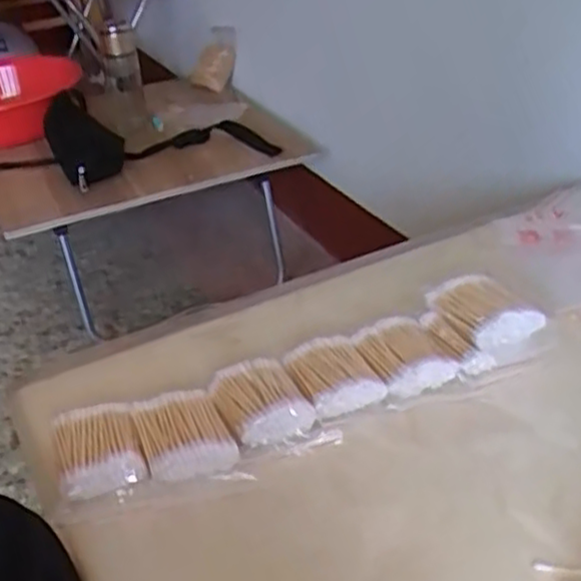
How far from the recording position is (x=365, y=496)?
498 mm

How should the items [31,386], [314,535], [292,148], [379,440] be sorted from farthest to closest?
1. [292,148]
2. [31,386]
3. [379,440]
4. [314,535]

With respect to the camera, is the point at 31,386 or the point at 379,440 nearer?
the point at 379,440

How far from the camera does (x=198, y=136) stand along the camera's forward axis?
1.463 m

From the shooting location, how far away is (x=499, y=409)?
21.92 inches

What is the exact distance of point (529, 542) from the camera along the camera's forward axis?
0.462 metres

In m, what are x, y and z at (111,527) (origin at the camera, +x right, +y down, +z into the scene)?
(-0.118, 0.157, 0.469)

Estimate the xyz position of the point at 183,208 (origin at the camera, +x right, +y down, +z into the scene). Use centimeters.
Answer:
(-22.1, -16.9, 150.9)

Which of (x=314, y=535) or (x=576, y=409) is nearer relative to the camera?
(x=314, y=535)

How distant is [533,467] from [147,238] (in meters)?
1.161

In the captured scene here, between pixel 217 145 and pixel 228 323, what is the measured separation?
83.4 centimetres

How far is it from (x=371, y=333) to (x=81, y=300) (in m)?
0.964

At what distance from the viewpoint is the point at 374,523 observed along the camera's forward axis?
481 millimetres

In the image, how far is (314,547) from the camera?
1.518ft

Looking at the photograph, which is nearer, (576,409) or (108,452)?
(108,452)

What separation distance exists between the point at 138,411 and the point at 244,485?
4.08 inches

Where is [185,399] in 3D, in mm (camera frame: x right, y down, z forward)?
(-81, 84, 553)

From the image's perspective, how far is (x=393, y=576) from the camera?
1.474 feet

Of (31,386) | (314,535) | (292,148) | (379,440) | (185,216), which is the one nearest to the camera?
(314,535)

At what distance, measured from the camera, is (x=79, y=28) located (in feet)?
7.339

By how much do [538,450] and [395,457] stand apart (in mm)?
103

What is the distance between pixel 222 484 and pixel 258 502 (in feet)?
0.098

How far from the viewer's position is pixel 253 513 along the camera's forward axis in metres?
0.483
